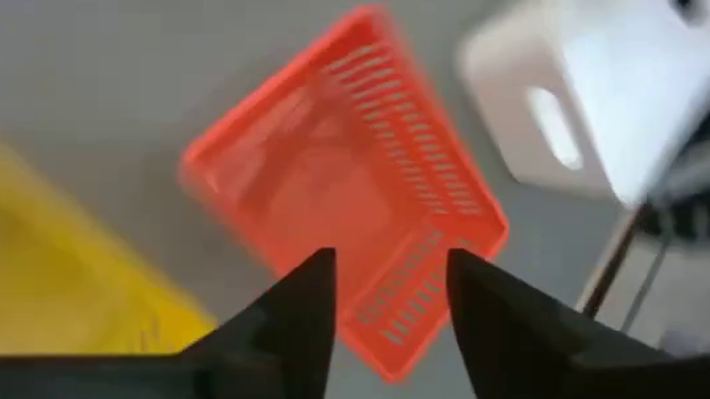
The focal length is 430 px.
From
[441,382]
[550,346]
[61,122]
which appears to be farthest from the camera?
[441,382]

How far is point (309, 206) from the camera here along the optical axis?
24.5 cm

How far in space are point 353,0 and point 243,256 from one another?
0.162 m

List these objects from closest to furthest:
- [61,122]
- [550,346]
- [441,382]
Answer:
[550,346]
[61,122]
[441,382]

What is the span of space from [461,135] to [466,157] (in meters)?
0.079

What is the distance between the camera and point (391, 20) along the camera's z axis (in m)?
0.266

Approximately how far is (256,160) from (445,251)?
0.132 m

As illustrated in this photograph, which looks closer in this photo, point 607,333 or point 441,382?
point 607,333

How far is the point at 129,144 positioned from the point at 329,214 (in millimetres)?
110

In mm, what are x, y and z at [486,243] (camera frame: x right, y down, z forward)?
(76, 25, 247)

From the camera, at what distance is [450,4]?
0.949ft

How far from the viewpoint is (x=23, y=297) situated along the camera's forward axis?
0.184 metres

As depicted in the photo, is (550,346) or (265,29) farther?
(265,29)

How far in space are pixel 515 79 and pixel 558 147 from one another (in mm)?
51

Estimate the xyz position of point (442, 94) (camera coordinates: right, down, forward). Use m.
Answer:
(0.060, -0.072, 0.291)

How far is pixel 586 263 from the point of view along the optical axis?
15.34 inches

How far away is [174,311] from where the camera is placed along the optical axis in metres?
0.215

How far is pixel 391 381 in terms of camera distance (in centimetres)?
21.1

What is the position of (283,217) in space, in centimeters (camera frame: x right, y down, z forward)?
(-4.0, 1.0, 23.7)

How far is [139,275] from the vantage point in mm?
206

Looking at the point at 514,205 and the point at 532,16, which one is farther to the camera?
the point at 514,205

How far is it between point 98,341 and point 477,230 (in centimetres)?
20.8

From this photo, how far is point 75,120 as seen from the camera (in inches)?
7.41
